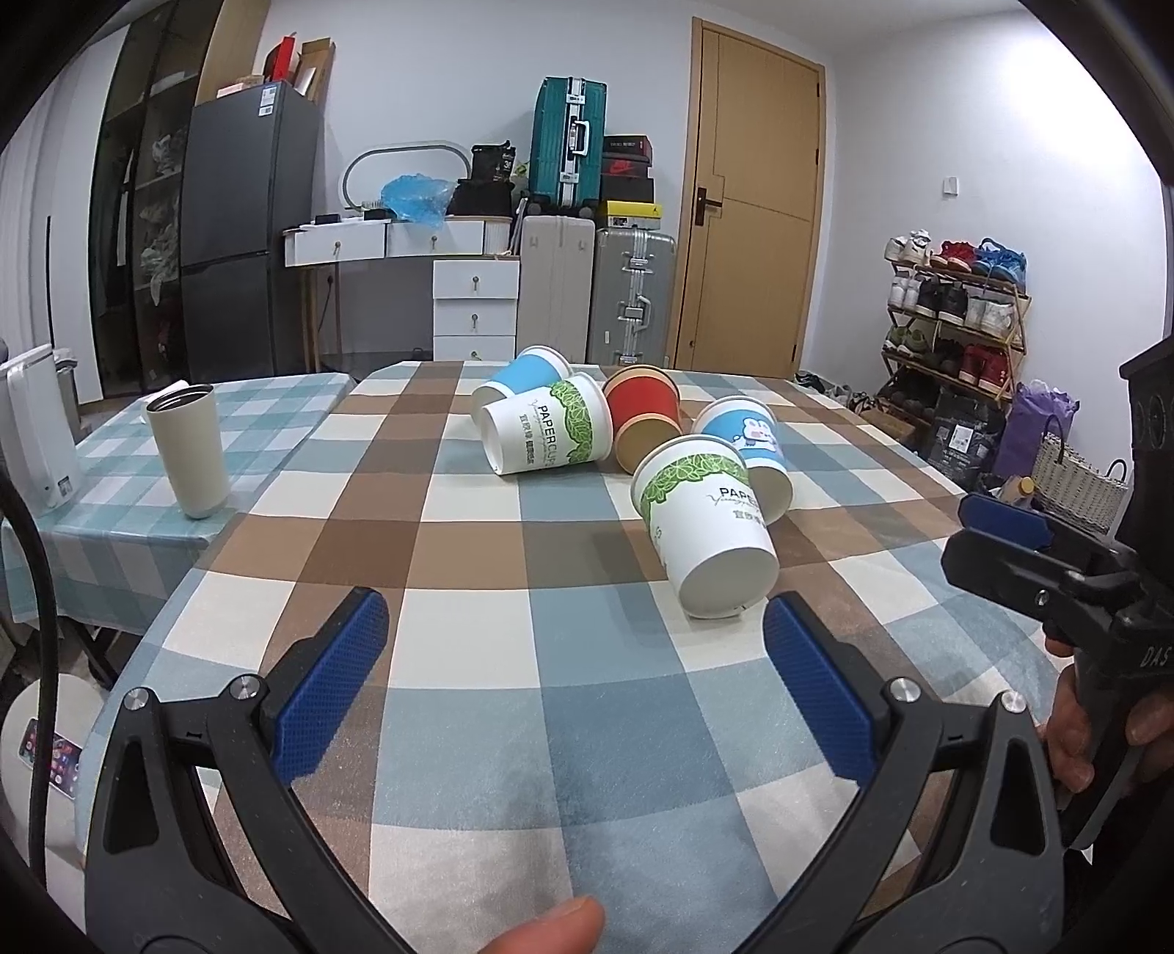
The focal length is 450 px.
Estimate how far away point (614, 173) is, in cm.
179.2
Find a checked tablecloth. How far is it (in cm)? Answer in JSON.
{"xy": [470, 661], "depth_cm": 19.2}
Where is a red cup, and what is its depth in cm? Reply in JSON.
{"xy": [646, 417], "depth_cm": 36.2}
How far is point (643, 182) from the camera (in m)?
1.841
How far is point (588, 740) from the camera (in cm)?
15.9
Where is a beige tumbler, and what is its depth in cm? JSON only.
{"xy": [189, 450], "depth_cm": 33.4}
